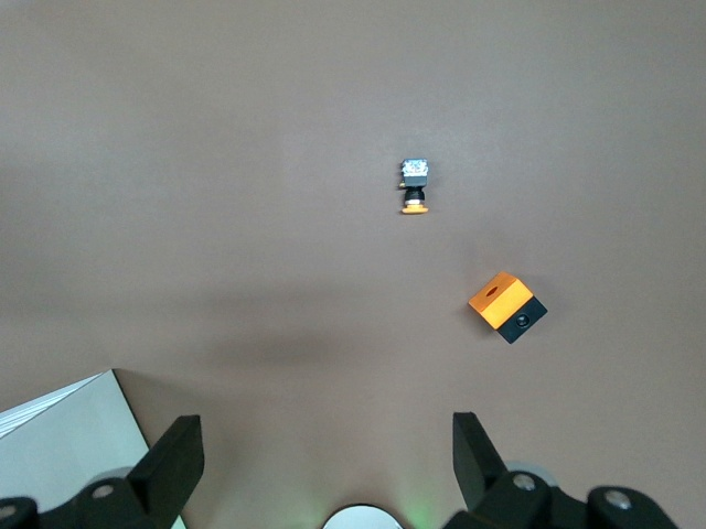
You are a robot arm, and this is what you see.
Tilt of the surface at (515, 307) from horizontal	1 degree
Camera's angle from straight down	8 degrees
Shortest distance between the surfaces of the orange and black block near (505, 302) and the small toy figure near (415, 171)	142 millimeters
